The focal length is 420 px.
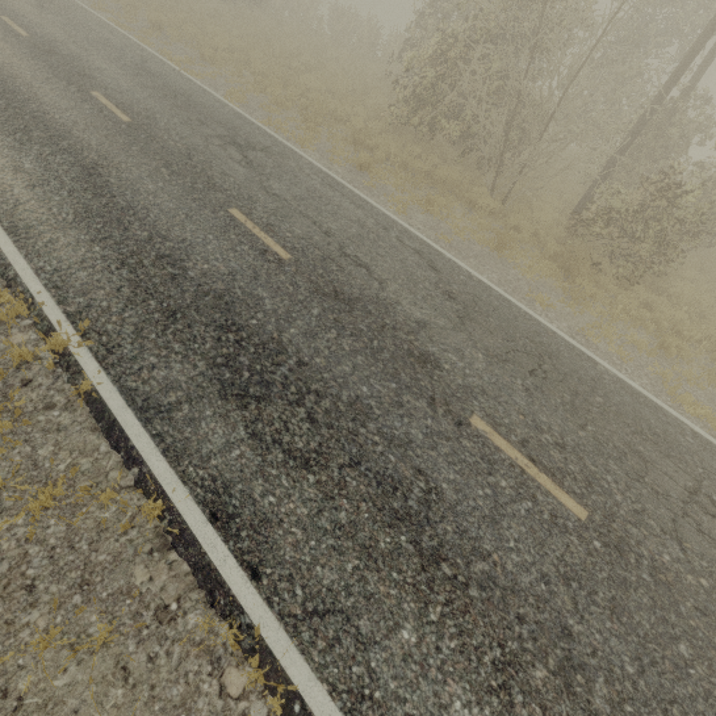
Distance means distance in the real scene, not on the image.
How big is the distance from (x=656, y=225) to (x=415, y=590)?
34.1ft

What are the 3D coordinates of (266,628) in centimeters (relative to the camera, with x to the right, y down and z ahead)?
(-83, 238, 379)

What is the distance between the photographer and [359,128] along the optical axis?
12828 millimetres

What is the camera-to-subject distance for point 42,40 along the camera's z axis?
1119 centimetres

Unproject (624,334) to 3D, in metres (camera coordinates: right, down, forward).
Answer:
(5.76, -0.55, 9.49)

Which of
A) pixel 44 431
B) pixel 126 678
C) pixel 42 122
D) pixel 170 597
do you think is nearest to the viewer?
pixel 126 678

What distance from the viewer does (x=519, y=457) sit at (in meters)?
5.82

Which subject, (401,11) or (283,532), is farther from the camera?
(401,11)

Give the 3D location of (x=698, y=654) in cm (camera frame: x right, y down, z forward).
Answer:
(350, 306, 473)

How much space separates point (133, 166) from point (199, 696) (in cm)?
866

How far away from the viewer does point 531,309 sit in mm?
9024

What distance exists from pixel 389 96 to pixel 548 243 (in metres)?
10.8

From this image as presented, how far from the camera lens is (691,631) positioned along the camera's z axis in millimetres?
4885

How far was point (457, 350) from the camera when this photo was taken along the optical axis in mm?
7014

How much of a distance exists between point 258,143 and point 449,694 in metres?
11.3

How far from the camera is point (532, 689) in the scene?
160 inches

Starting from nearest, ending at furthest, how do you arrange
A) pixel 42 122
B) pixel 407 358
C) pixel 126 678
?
1. pixel 126 678
2. pixel 407 358
3. pixel 42 122

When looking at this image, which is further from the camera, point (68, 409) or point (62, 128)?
point (62, 128)

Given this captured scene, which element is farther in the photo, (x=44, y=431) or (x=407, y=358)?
(x=407, y=358)

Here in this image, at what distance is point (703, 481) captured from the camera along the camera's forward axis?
6.64 m

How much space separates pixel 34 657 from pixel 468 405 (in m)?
5.34

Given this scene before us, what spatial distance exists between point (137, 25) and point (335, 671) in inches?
848

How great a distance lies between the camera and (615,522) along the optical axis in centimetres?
557
